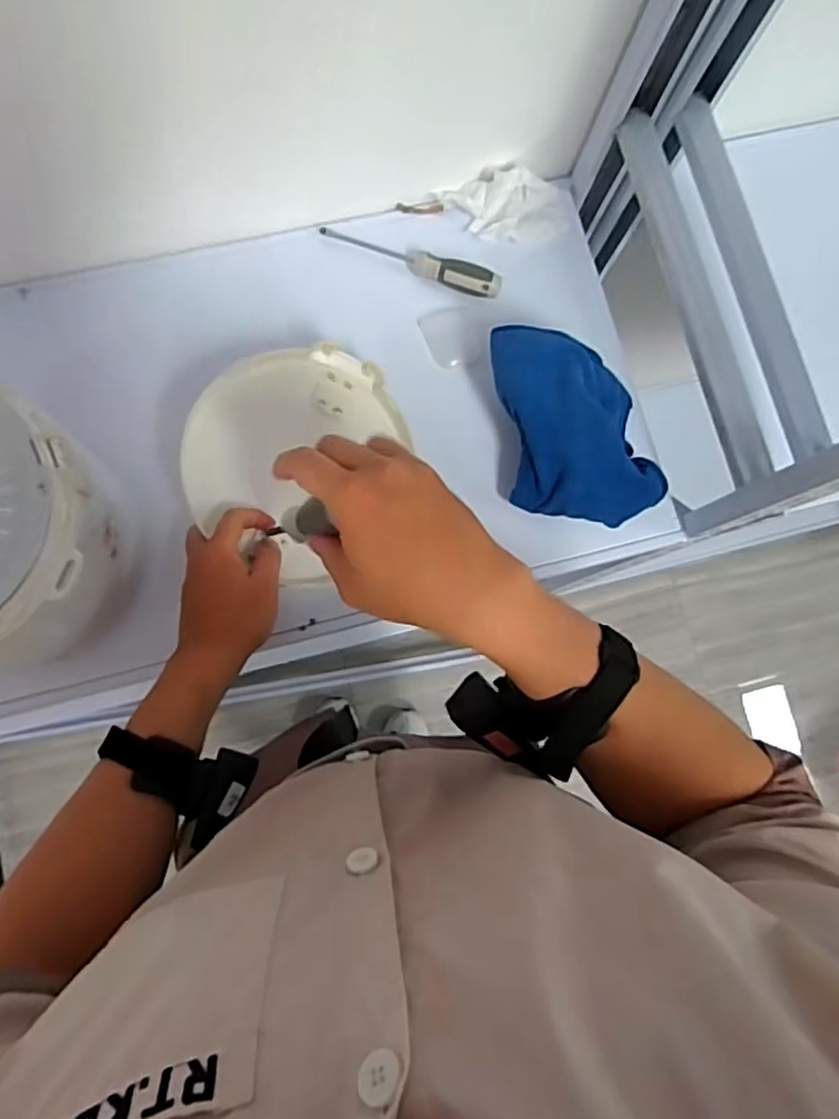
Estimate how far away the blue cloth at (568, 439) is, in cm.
61.3
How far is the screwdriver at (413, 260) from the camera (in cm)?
66.9
